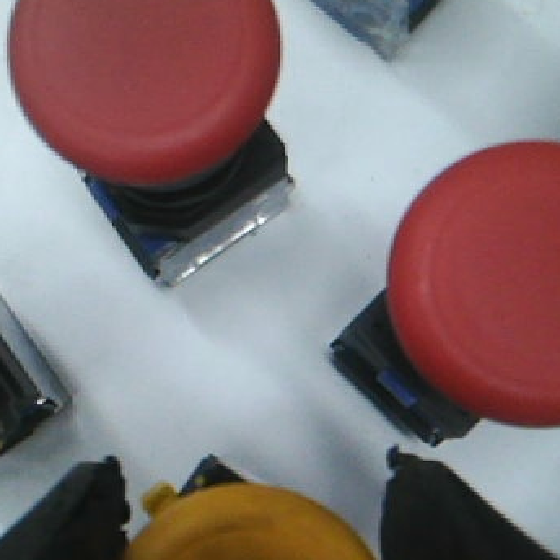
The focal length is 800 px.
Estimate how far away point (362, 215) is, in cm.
18.2
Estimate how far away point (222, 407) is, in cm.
17.7
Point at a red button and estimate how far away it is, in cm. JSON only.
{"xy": [538, 267], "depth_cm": 10.4}
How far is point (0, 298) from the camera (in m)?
0.180
